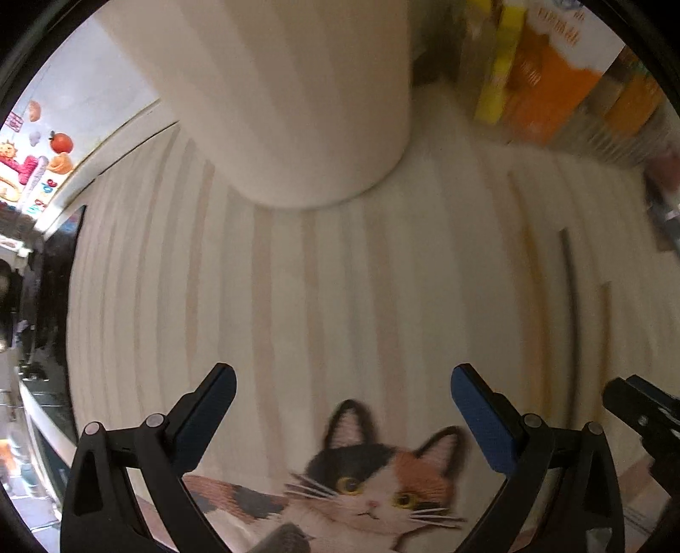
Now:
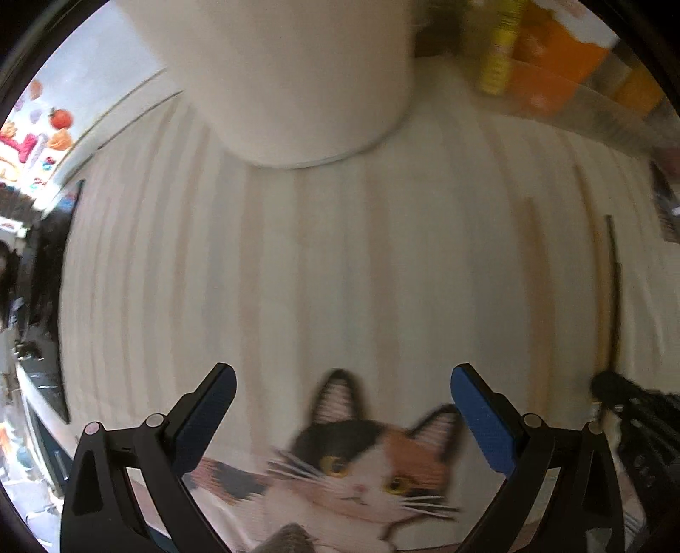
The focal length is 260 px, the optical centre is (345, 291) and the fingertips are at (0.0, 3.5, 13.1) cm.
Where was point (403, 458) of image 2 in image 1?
[411, 475]
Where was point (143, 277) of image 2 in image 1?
[152, 308]
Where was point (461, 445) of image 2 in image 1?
[464, 462]
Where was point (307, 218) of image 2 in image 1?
[313, 259]
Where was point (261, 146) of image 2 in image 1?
[266, 187]
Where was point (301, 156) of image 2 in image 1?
[306, 198]
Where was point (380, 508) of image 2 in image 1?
[391, 521]
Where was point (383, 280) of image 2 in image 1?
[387, 317]
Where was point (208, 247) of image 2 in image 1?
[219, 284]
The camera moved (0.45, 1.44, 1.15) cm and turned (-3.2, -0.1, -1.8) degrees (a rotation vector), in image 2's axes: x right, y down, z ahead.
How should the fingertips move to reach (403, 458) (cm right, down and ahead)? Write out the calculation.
Same point in image 1: (411, 475)
Lens distortion: too large to triangulate
Depth by eye ≈ 12.9 cm
Right of the camera ≈ 3.5 cm
Down from the camera ≈ 9.9 cm
Offset = (right, down, depth) - fingertips = (3.5, 9.9, 12.9) - (0.0, 3.5, 13.1) = (3.5, 6.4, -0.2) cm
Would the fingertips close on that exact spot? no
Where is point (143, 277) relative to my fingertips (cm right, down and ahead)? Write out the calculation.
Same point in image 1: (152, 308)
Lens distortion: too large to triangulate
Depth by eye ≈ 17.4 cm
Right of the camera ≈ -17.4 cm
Down from the camera ≈ -1.2 cm
Offset = (right, down, depth) - fingertips = (-17.4, -1.2, 17.4) - (0.0, 3.5, 13.1) = (-17.4, -4.7, 4.3) cm
Would the fingertips close on that exact spot? no
